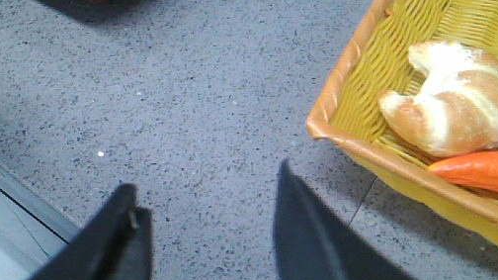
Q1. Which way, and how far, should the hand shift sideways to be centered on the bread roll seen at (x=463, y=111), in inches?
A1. 6.4 inches right

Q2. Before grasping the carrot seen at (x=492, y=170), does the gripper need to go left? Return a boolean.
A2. False

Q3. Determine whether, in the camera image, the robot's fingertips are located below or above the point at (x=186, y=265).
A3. Above

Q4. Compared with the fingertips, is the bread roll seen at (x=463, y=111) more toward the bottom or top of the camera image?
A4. Top

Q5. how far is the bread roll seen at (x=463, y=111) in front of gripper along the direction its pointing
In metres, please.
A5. 0.188 metres

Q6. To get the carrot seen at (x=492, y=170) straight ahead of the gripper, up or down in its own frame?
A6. Down

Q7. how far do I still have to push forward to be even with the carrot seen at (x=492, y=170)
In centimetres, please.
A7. 16.8 centimetres

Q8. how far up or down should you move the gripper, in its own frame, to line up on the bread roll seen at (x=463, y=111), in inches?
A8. 2.2 inches down

